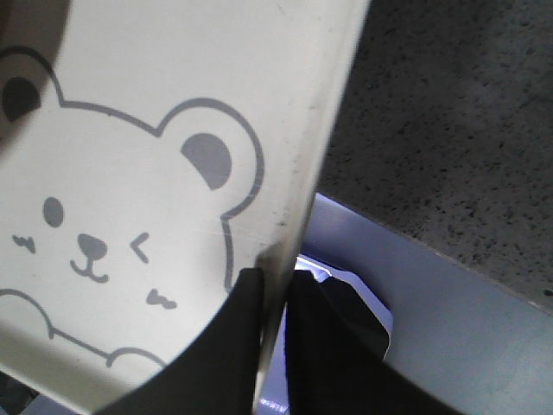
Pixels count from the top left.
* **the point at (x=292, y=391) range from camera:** 9 centimeters
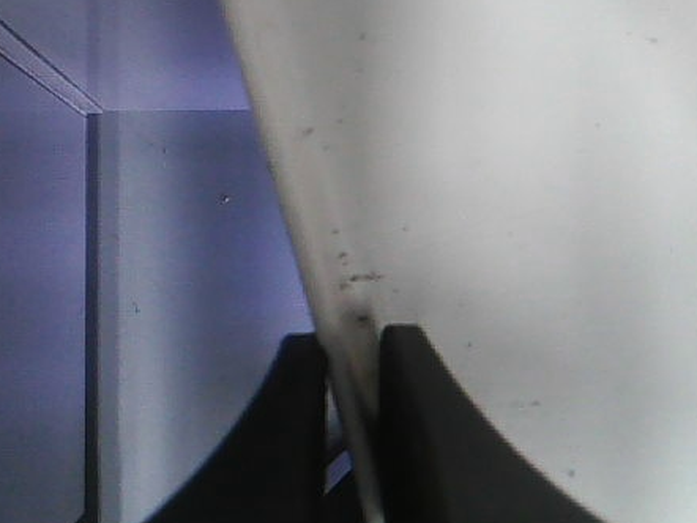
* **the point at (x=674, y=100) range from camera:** 15 centimeters
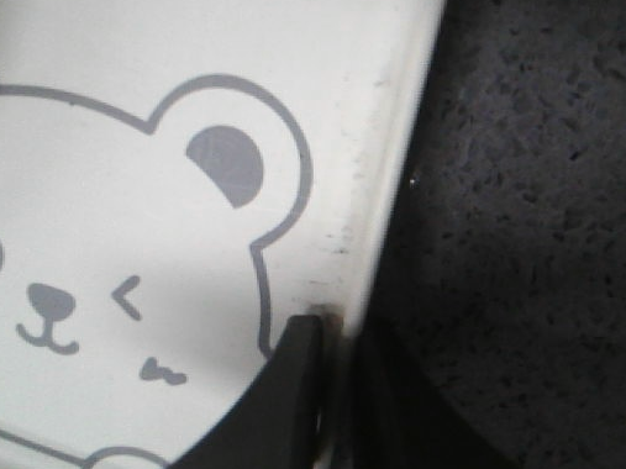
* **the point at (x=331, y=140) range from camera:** 11 centimeters
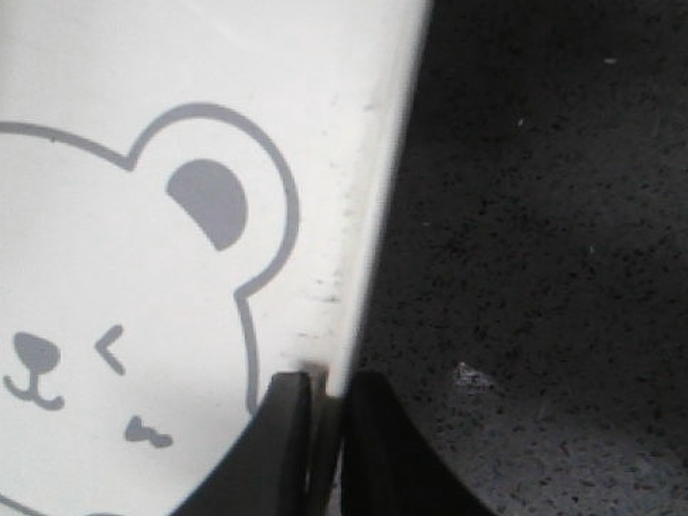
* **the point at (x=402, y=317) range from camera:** 22 centimeters
